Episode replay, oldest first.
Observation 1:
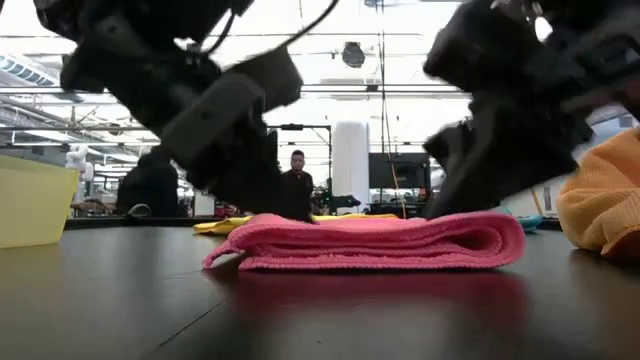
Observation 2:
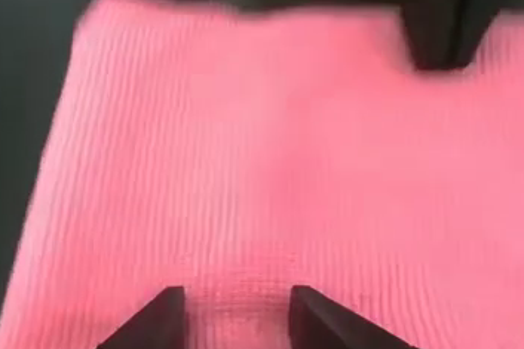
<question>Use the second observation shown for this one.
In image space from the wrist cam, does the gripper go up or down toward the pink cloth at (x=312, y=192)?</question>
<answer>Up.</answer>
